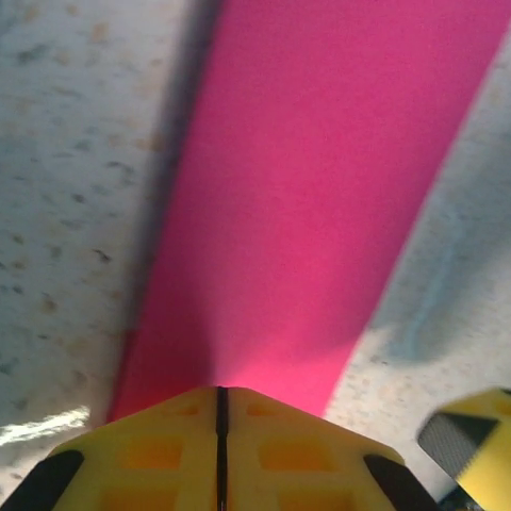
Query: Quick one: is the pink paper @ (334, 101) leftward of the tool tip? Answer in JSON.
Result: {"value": false}
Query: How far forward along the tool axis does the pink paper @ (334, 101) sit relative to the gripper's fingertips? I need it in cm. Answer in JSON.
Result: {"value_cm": 2.9}
